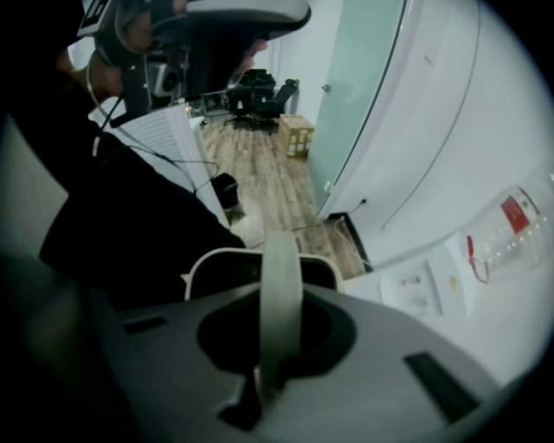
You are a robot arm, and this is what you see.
Query: Please report the distance between the lens and point x=220, y=118. Report lengths in m.
Result: 2.647 m.
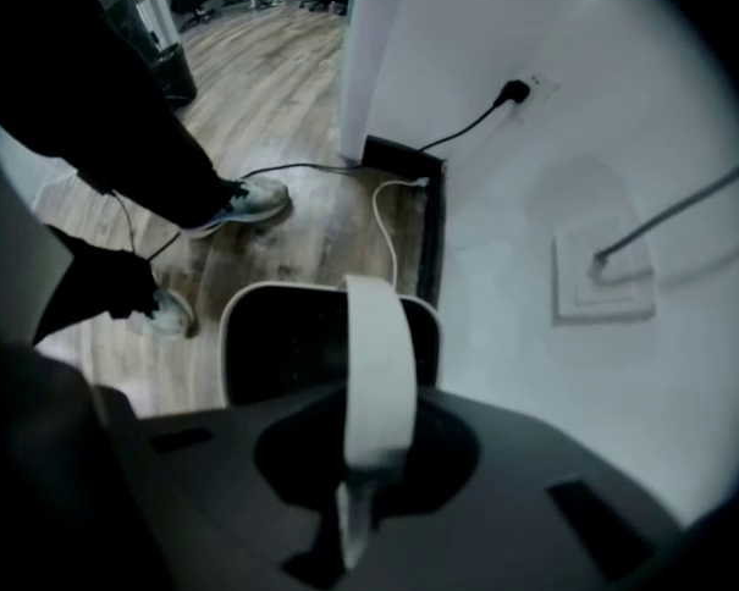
Query: Please report the distance between the lens and point x=450, y=359. Report lengths in m.
Result: 0.273 m.
